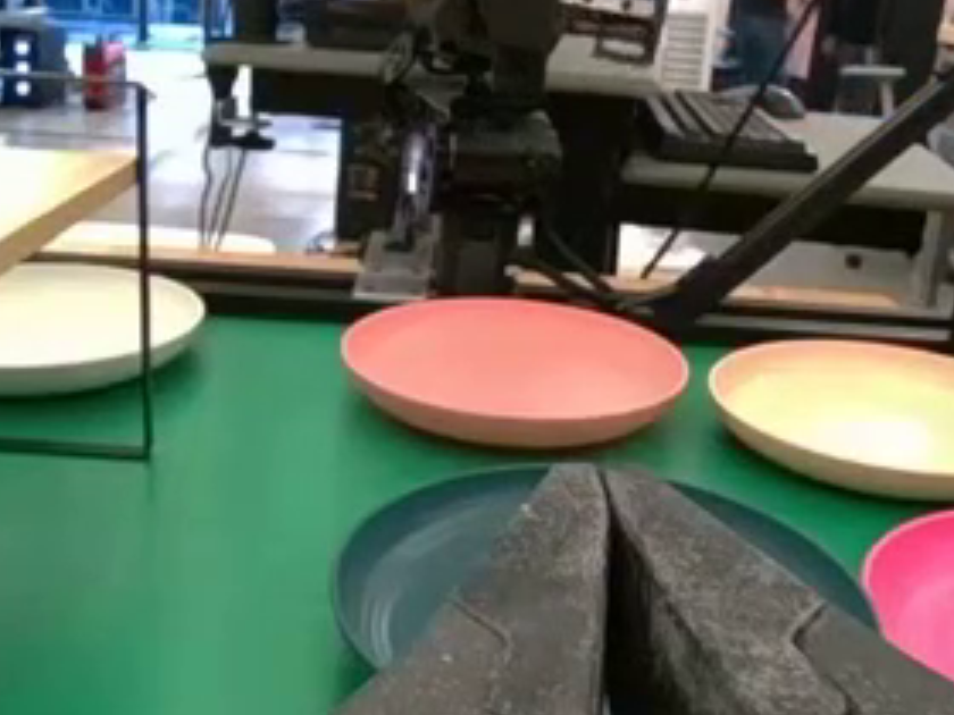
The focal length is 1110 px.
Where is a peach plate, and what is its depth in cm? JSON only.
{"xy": [894, 423], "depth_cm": 65.5}
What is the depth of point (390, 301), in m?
0.761
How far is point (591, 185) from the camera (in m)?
1.114
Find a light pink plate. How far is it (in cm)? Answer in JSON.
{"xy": [502, 372], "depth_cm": 67.4}
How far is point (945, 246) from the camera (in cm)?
109.9
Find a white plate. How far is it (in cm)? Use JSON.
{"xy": [56, 314], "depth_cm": 70.6}
